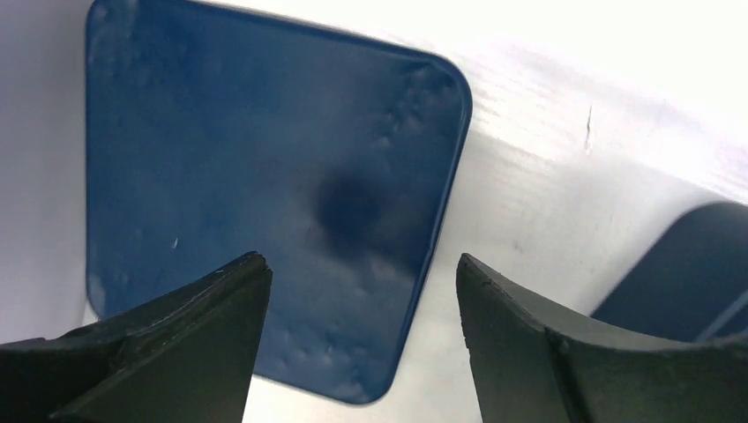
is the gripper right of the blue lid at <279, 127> Yes.
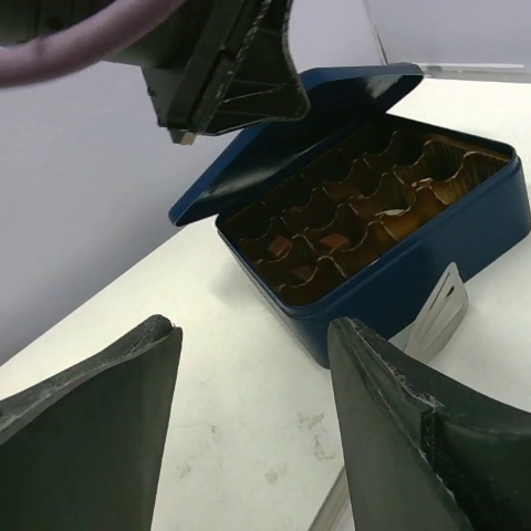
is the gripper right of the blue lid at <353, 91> No.
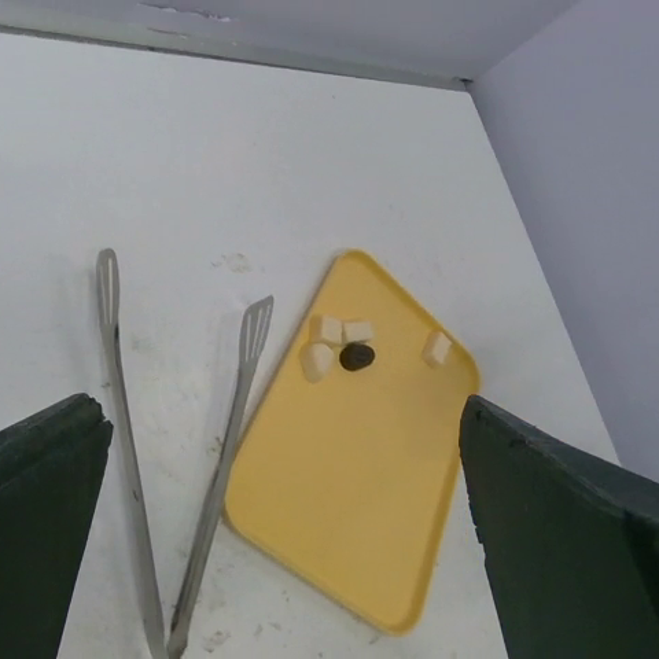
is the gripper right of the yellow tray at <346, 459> No.
